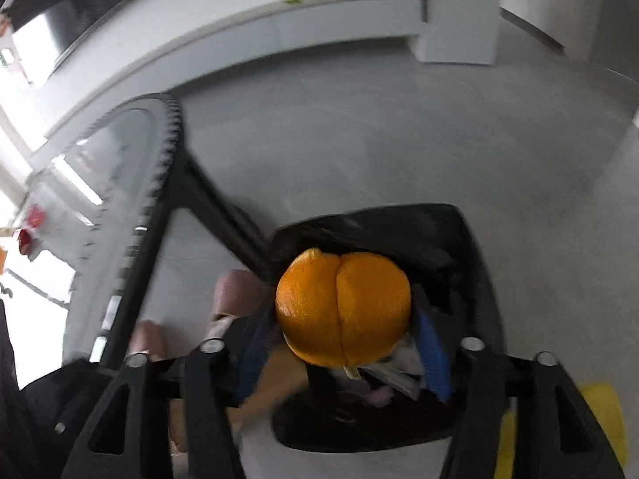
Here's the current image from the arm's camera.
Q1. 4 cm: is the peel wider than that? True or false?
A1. True.

